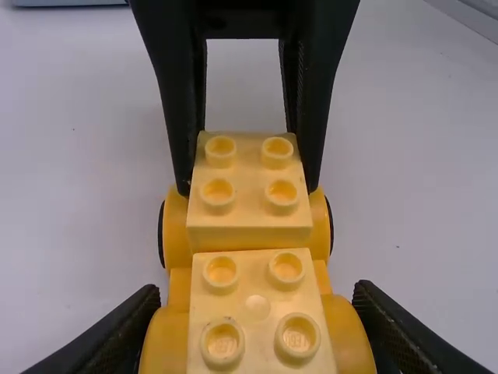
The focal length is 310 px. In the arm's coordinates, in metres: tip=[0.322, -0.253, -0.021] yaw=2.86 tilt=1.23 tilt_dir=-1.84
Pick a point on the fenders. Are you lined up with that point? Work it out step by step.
Fenders: at (165, 347)
Going straight down, the gripper lands at: (257, 300)
Offset right in the image ≈ -0.019 m
Offset up in the image ≈ -0.020 m
Image right, in the arm's axes = (cos(yaw), sin(yaw)) = (cos(2.86), sin(2.86)) = (-0.961, 0.278)
Image up, in the arm's axes = (-sin(yaw), cos(yaw)) = (-0.278, -0.961)
Move = offset right × image right + offset up × image up = -0.019 × (-0.961, 0.278) + (-0.020) × (-0.278, -0.961) = (0.024, 0.014) m
New position = tip + move = (0.322, -0.253) + (0.024, 0.014) = (0.346, -0.239) m
Distance to move = √(0.024² + 0.014²) = 0.028 m
Lined up (within 0.02 m)? 0.028 ≥ 0.02, so no
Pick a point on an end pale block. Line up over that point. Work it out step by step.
End pale block: at (247, 171)
Going straight down, the gripper lands at: (257, 300)
Offset right in the image ≈ -0.001 m
Offset up in the image ≈ 0.029 m
Image right, in the arm's axes = (cos(yaw), sin(yaw)) = (cos(2.86), sin(2.86)) = (-0.961, 0.278)
Image up, in the arm's axes = (-sin(yaw), cos(yaw)) = (-0.278, -0.961)
Move = offset right × image right + offset up × image up = -0.001 × (-0.961, 0.278) + 0.029 × (-0.278, -0.961) = (-0.007, -0.028) m
New position = tip + move = (0.322, -0.253) + (-0.007, -0.028) = (0.315, -0.281) m
Distance to move = √((-0.007)² + (-0.028)²) = 0.029 m
Lined up to begin with (within 0.02 m)? 0.029 ≥ 0.02, so no
